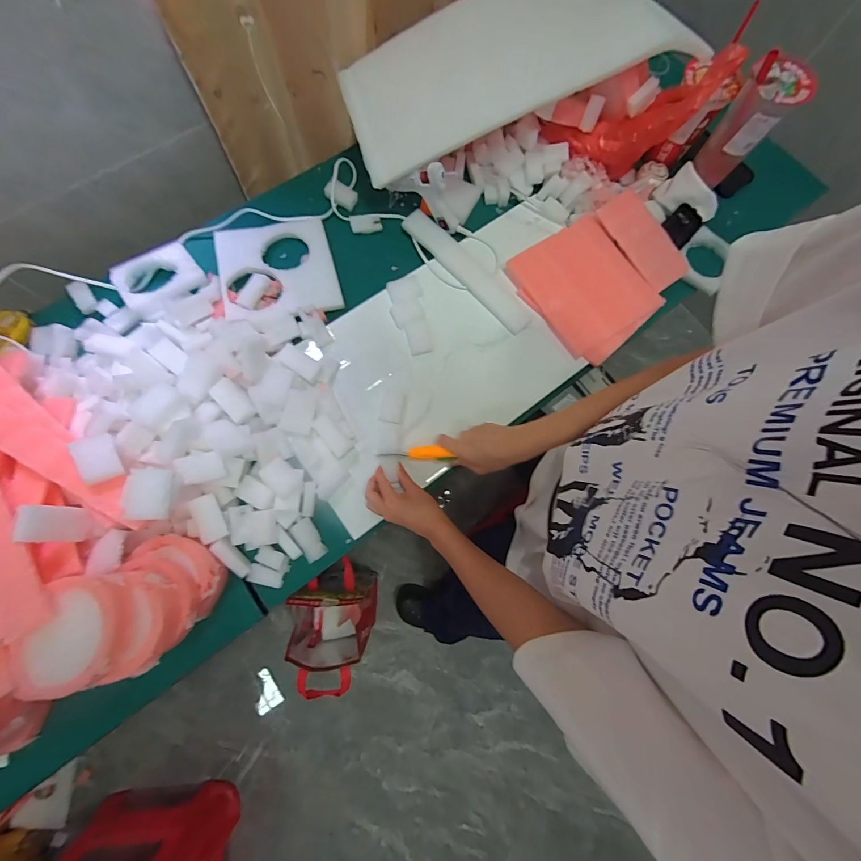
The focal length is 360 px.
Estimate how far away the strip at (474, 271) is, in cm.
60.1
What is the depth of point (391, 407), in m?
0.551
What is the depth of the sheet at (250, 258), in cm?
58.7
